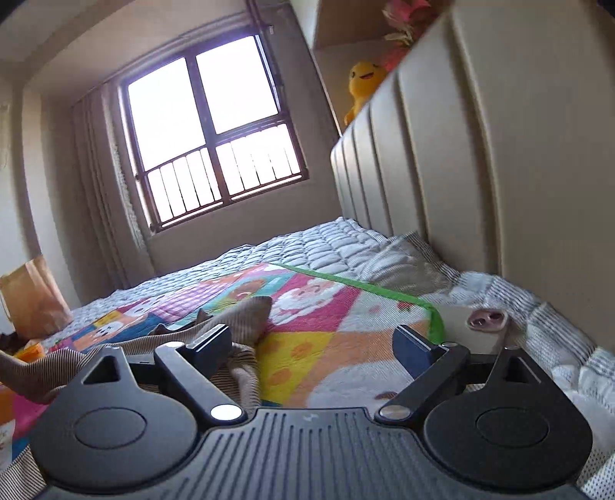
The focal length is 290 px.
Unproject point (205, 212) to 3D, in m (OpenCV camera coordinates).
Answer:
(-0.847, -0.390, 2.172)

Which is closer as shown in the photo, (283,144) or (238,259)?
(238,259)

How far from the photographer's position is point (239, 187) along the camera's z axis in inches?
88.03

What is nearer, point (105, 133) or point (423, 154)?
point (423, 154)

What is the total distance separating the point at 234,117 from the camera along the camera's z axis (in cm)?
213.3

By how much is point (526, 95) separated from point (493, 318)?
19.8 centimetres

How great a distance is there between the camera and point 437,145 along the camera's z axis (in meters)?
0.332

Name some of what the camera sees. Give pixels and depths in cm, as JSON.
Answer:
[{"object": "padded headboard", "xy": [480, 153], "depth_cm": 24.7}, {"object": "brown sweater", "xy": [246, 324], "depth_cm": 33.0}]

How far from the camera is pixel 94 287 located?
197.7cm

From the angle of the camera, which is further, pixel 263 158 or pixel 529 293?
pixel 263 158

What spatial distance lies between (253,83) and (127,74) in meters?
1.284

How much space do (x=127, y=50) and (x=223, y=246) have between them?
6.495 ft

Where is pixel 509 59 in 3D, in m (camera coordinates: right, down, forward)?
(0.167, -0.169, 0.150)

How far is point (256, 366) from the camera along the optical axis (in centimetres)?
26.8

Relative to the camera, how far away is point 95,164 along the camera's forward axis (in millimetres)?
1885

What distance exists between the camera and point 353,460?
0.042 metres

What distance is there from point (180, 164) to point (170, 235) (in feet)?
2.021

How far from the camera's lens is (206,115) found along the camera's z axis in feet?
6.910
